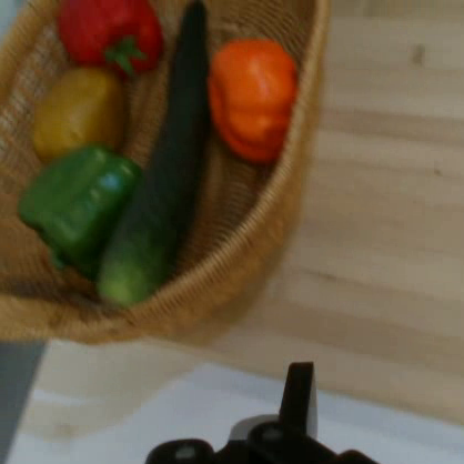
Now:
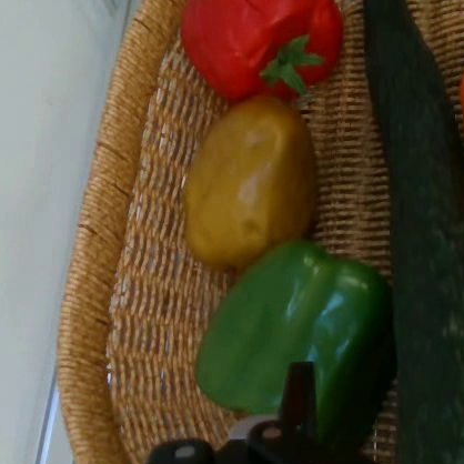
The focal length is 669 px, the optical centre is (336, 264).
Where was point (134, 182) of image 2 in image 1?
[4, 102]
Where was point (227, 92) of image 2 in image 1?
[78, 60]
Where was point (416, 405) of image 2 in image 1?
[130, 210]
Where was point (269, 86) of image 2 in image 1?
[106, 62]
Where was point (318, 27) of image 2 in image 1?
[144, 36]
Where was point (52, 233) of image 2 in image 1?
out of view
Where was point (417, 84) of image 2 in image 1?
[193, 77]
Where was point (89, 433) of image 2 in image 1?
out of view
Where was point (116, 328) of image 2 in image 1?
out of view
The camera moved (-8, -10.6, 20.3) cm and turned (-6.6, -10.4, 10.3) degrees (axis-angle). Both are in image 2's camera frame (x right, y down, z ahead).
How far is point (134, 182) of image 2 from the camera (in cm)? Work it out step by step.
Match in image 1: (4, 102)
Lens distortion: small
Corrected for the turn = (4, 102) rotated by (6.6, 10.4, -10.3) degrees = (108, 83)
Shift in y = 83 − 182 = -99 px
Pixels from centre = 83 − 264 = -181 px
Depth = (focal length × move down − pixels from centre × move ahead) ÷ shift = (669 × (-10.6) − (-181) × 20.3) ÷ (-99) = (-7091.4 − (-3674.3)) ÷ (-99) = -3417.1 ÷ (-99) = 34.5 cm
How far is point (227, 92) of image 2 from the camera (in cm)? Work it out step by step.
Match in image 1: (78, 60)
Lens distortion: small
Corrected for the turn = (78, 60) rotated by (6.6, 10.4, -10.3) degrees = (165, 26)
Shift in y = 26 − 92 = -66 px
Pixels from centre = 26 − 264 = -238 px
Depth = (focal length × move down − pixels from centre × move ahead) ÷ shift = (669 × (-10.6) − (-238) × 20.3) ÷ (-66) = (-7091.4 − (-4831.4)) ÷ (-66) = -2260 ÷ (-66) = 34.2 cm
